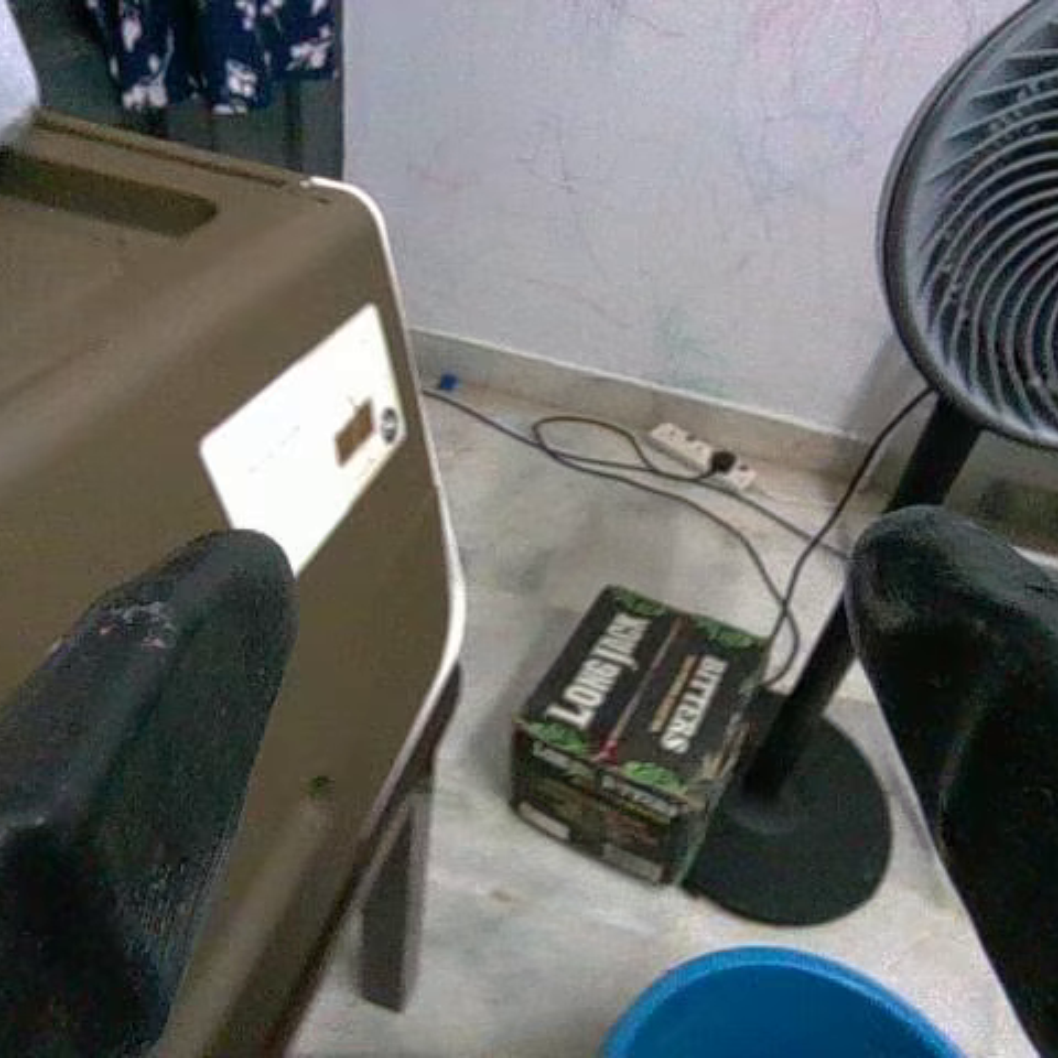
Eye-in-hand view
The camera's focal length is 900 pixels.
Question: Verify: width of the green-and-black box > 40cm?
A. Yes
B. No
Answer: B. No

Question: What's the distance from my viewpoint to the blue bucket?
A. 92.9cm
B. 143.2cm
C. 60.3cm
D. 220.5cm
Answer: C. 60.3cm

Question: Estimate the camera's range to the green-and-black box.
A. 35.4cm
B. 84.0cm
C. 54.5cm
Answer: B. 84.0cm

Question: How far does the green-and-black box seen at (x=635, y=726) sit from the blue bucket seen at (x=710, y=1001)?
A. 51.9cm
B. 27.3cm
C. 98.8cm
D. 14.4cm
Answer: B. 27.3cm

